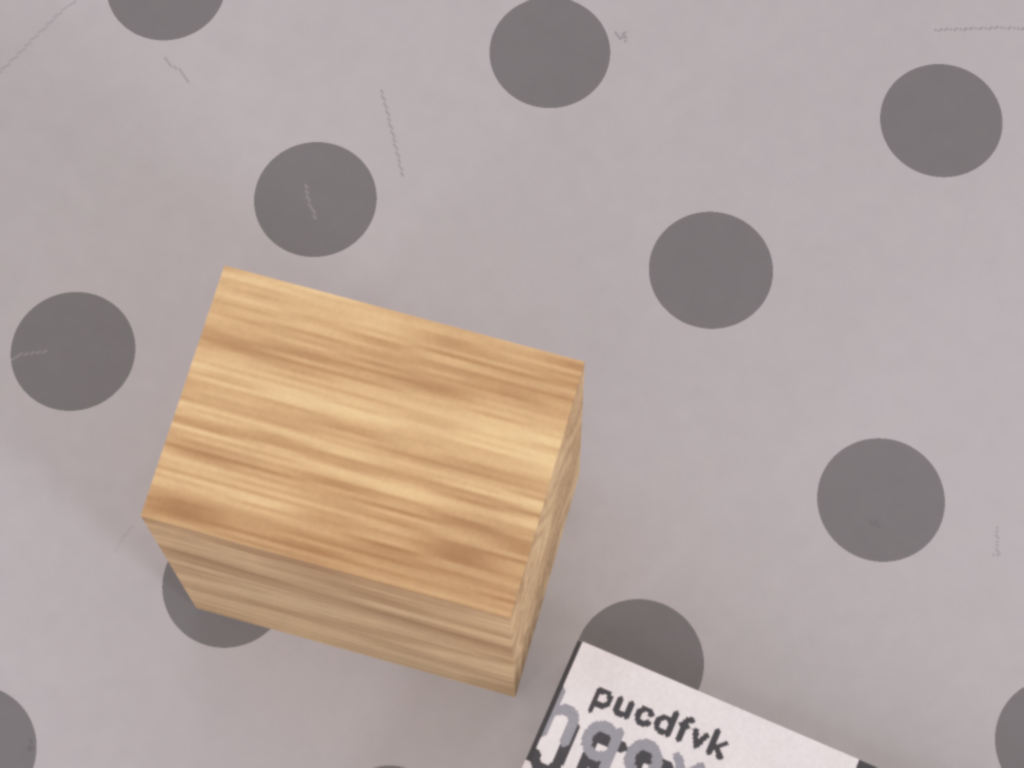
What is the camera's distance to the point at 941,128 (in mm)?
515

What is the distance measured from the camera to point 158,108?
518 millimetres

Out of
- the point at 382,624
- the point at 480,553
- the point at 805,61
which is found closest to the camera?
the point at 480,553

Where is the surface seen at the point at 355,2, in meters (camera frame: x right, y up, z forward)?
(-0.031, 0.076, 0.524)

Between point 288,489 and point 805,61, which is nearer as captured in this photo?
point 288,489

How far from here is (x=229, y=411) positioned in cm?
42.6

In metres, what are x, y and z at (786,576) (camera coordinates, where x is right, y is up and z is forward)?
(0.051, -0.036, 0.489)

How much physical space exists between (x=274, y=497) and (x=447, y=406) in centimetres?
3.1

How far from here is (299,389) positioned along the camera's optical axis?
1.401ft

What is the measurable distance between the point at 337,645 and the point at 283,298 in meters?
0.08

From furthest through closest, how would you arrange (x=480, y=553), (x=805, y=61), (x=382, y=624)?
(x=805, y=61) → (x=382, y=624) → (x=480, y=553)

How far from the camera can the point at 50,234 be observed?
1.675 ft

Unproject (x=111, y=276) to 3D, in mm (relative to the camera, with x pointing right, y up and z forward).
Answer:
(-77, 21, 508)

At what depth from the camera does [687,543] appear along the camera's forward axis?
1.611 feet

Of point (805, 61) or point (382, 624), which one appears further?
point (805, 61)

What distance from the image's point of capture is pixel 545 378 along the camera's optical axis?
0.43 metres

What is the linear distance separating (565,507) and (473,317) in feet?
0.15

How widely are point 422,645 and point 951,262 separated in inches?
5.13

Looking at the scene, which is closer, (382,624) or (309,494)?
(309,494)

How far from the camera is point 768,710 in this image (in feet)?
1.58

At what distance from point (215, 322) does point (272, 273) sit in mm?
78

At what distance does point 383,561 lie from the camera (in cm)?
41.9
